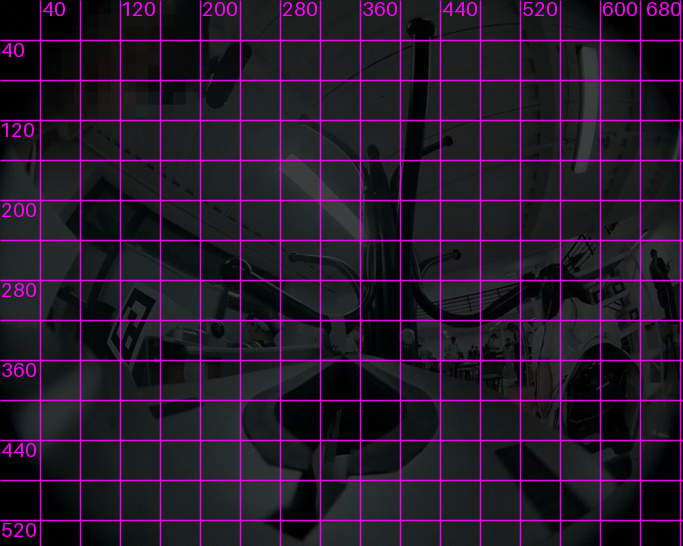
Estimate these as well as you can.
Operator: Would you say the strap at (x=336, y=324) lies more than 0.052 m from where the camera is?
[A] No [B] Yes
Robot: [B]
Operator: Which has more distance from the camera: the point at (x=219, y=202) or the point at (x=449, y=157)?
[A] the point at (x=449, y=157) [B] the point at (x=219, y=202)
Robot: [B]
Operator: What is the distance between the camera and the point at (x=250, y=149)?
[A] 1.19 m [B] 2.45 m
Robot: [A]
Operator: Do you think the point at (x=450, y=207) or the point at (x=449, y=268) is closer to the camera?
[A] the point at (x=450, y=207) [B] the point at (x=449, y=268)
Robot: [A]
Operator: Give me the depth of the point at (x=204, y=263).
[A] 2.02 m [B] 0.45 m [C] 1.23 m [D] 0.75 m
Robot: [A]
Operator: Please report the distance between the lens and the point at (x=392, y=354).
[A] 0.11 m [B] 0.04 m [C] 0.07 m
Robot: [A]
